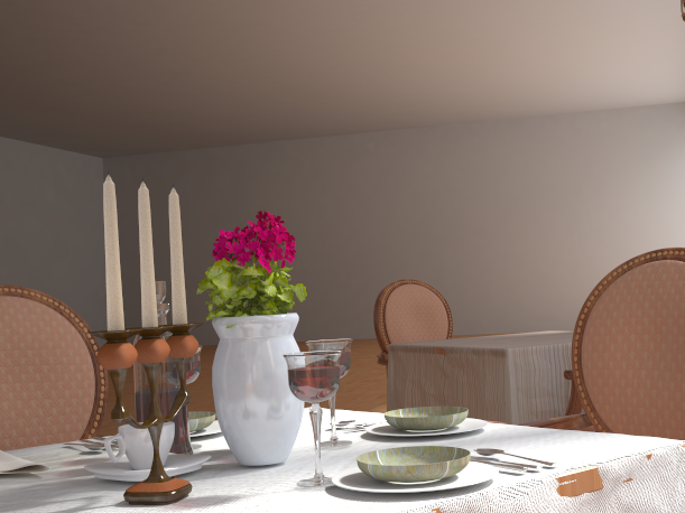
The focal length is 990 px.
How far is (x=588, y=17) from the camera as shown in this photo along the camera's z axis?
11.7 m

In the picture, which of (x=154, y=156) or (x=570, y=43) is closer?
(x=570, y=43)

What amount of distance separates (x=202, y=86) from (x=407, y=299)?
10.8m

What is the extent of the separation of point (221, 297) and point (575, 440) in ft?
1.54

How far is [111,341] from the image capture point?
0.95 m

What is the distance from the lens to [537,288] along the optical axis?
18230mm

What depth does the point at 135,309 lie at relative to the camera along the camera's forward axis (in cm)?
2085

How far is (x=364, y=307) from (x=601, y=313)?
57.2 ft

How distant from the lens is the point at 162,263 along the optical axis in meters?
20.7

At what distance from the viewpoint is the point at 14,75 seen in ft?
44.2

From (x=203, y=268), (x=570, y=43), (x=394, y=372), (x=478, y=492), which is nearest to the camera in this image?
(x=478, y=492)

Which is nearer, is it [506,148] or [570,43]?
[570,43]

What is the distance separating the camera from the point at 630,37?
12.7 metres

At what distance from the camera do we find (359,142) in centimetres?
1939

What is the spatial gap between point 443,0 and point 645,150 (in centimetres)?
821

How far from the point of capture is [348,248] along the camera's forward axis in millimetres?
19421

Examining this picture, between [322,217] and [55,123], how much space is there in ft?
17.4

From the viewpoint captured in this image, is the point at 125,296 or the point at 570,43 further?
the point at 125,296

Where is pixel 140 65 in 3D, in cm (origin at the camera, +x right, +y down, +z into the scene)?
(-262, -248, 1318)

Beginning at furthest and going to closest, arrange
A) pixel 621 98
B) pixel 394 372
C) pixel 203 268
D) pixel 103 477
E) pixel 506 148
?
pixel 203 268, pixel 506 148, pixel 621 98, pixel 394 372, pixel 103 477

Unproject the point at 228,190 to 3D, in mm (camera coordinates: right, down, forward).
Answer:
(-2294, -1318, 20250)

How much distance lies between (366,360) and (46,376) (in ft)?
36.9

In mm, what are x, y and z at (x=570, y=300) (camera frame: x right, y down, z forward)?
(4183, 814, 18051)
